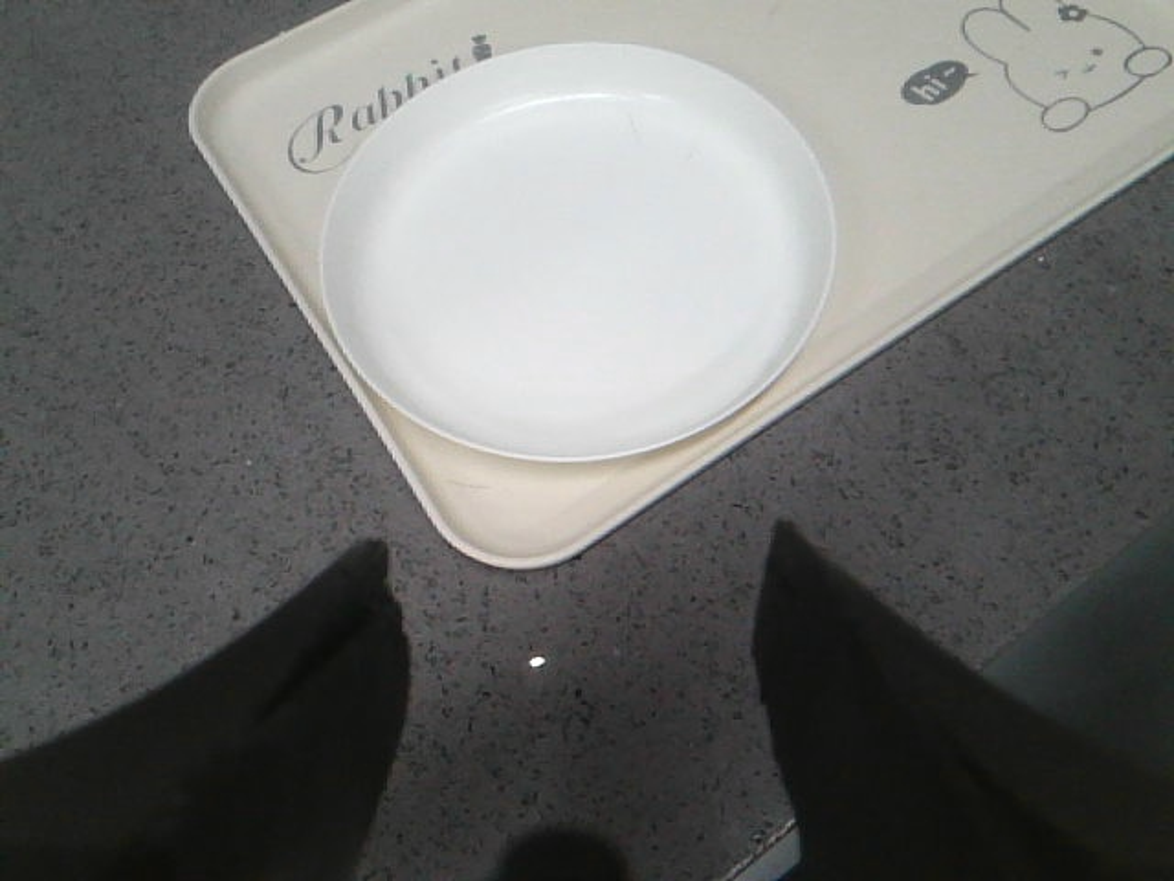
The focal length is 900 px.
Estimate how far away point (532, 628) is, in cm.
27.4
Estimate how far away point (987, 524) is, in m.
0.279
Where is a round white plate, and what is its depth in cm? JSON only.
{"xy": [580, 239], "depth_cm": 33.8}
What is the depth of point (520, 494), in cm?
29.4
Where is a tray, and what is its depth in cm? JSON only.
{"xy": [963, 133], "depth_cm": 35.0}
